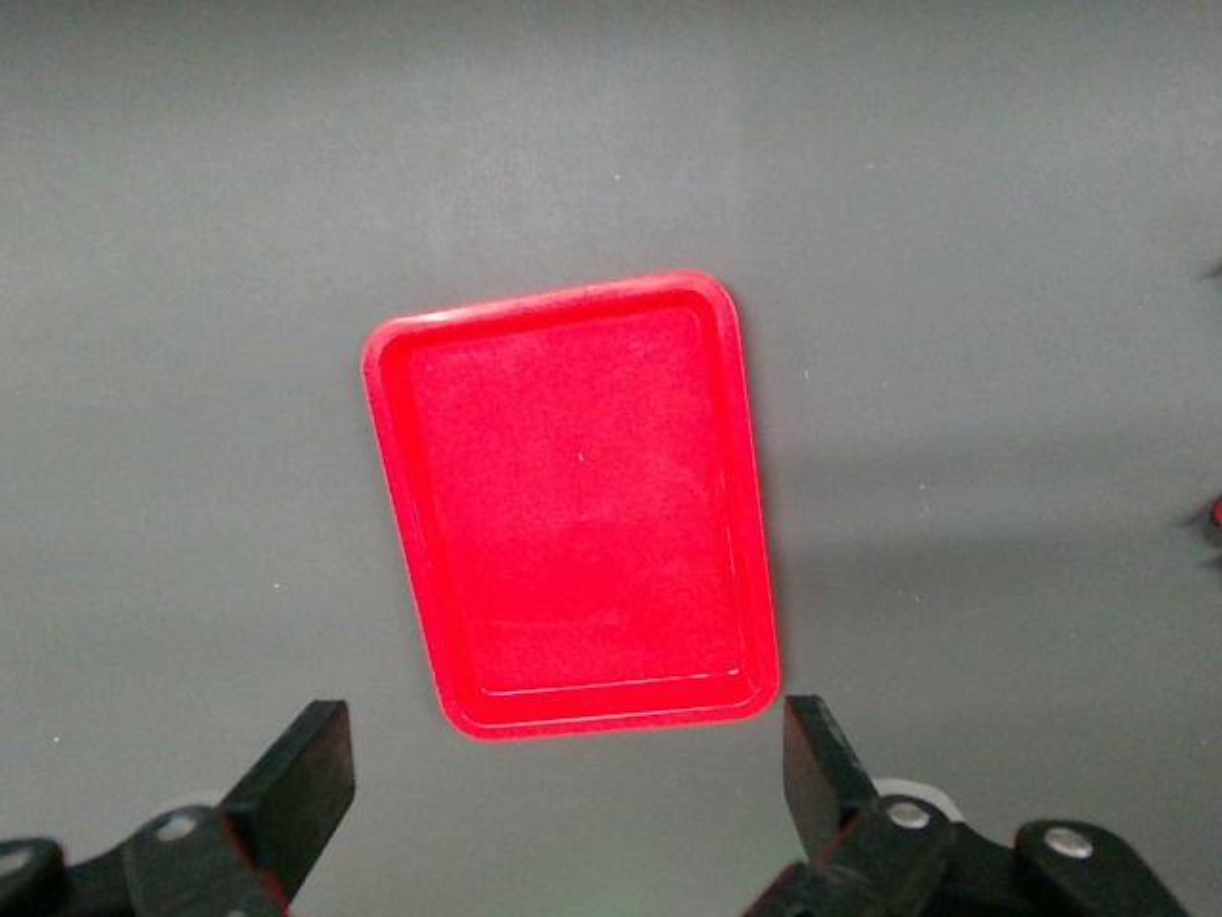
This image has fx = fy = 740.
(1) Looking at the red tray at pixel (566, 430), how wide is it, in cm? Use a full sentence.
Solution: The estimated width of the red tray at pixel (566, 430) is 26.6 cm.
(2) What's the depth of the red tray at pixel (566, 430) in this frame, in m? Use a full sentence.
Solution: The camera is separated from the red tray at pixel (566, 430) by 0.543 m.
